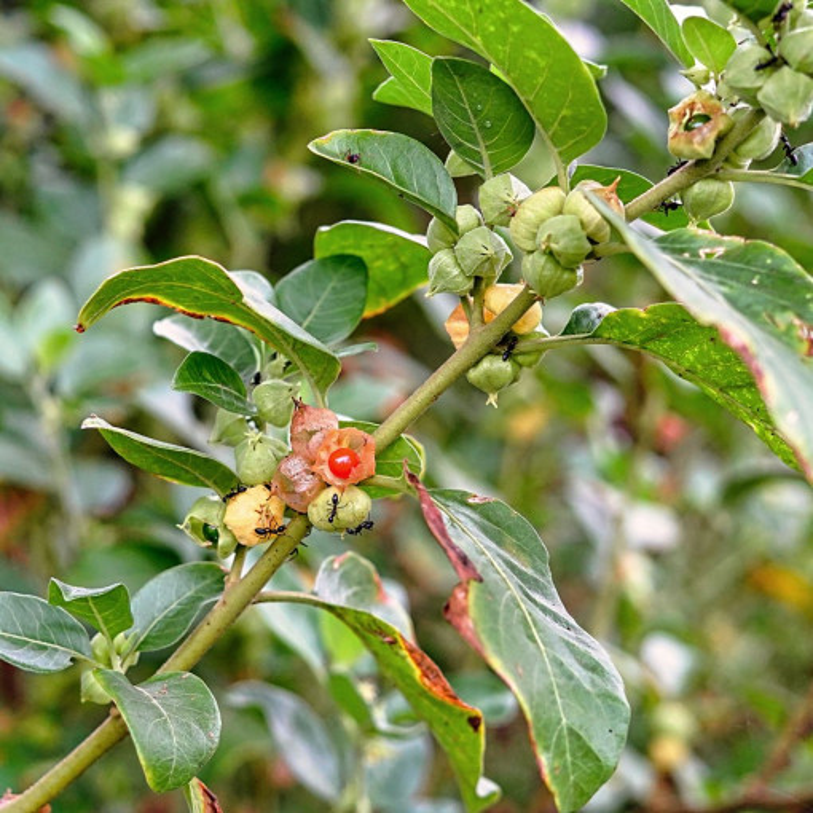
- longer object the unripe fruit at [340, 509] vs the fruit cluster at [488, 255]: fruit cluster
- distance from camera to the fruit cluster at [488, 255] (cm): 31.6
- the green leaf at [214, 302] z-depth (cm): 32.4
